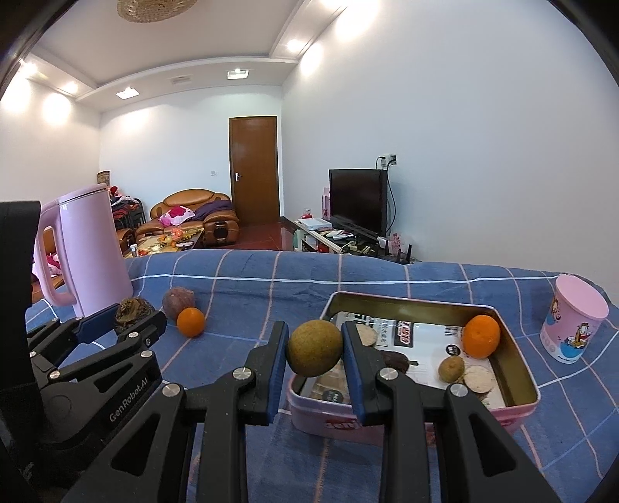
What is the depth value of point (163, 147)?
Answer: About 3.245 m
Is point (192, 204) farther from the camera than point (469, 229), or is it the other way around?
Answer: Point (192, 204)
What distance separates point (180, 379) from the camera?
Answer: About 0.197 m
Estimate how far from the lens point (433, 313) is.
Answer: About 0.249 m
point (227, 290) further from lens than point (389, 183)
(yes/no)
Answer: No
